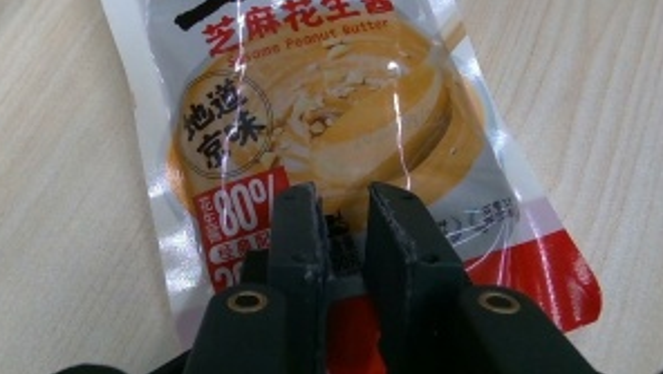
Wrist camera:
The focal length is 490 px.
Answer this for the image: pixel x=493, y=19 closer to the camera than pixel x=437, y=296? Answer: No.
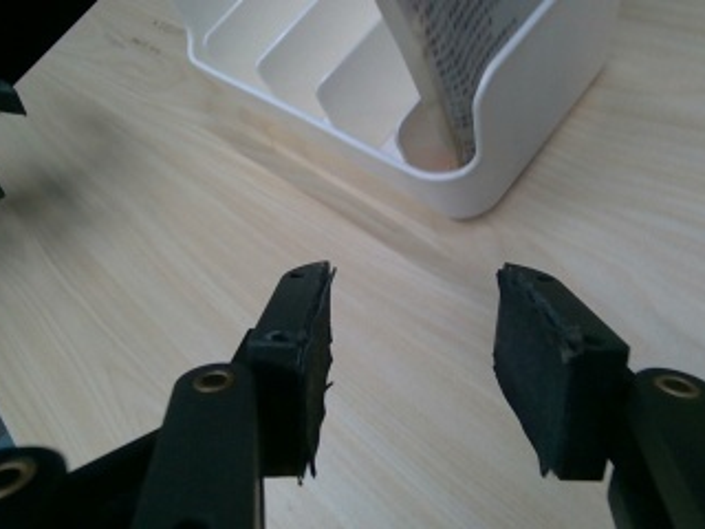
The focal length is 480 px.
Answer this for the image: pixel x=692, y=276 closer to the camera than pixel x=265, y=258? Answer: Yes.
